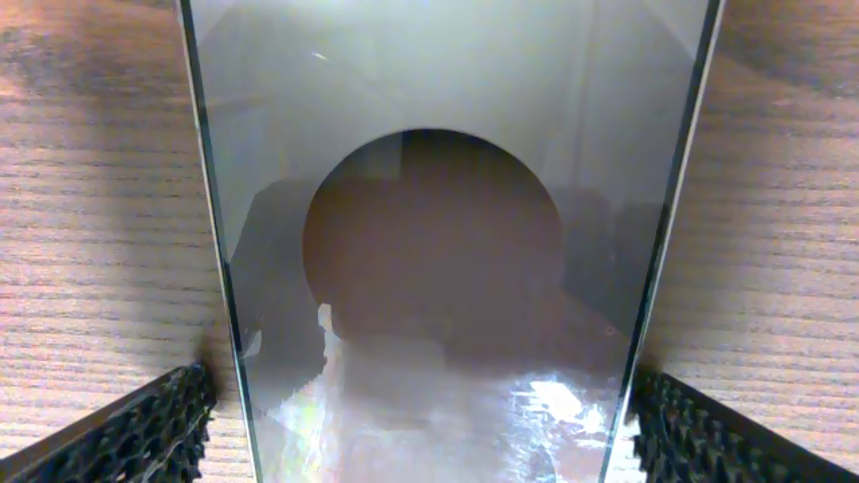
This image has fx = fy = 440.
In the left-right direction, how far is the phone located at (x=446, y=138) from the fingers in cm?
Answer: Right: 0.3 cm
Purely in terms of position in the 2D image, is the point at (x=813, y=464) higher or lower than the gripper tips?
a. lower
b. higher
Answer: a
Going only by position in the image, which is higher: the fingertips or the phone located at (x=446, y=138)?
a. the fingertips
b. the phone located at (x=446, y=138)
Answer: b
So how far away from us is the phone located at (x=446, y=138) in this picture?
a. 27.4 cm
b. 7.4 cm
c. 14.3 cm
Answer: b
